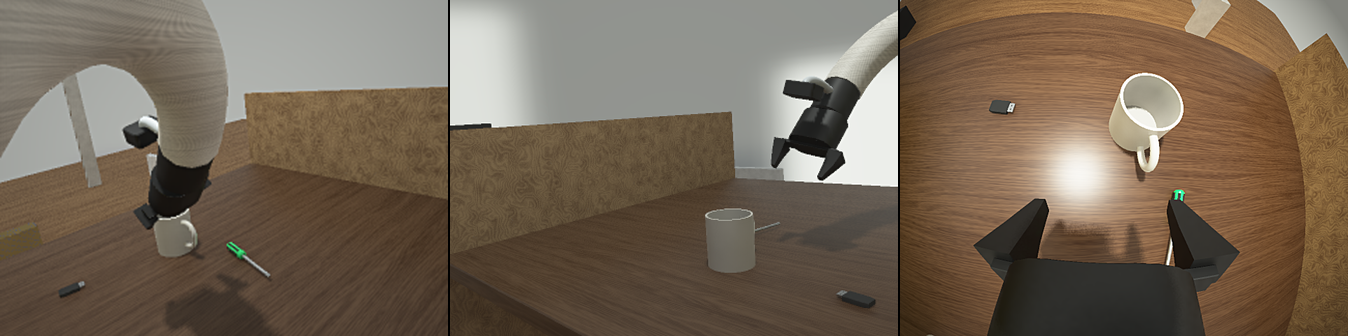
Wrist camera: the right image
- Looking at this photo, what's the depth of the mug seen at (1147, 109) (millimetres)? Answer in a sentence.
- The camera sees the mug seen at (1147, 109) at a depth of 277 mm.
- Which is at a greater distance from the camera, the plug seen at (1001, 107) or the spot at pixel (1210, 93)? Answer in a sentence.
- Looking at the plug seen at (1001, 107) and the spot at pixel (1210, 93), the one further back is the spot at pixel (1210, 93).
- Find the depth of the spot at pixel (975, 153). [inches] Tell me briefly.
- The depth of the spot at pixel (975, 153) is 8.5 in.
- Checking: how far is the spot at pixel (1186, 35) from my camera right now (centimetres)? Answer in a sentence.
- Looking through the camera, the spot at pixel (1186, 35) is about 35.3 cm away.
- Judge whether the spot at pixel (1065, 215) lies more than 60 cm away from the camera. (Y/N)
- N
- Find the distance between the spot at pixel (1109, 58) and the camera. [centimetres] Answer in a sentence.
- The spot at pixel (1109, 58) has a depth from the camera of 29.2 cm.
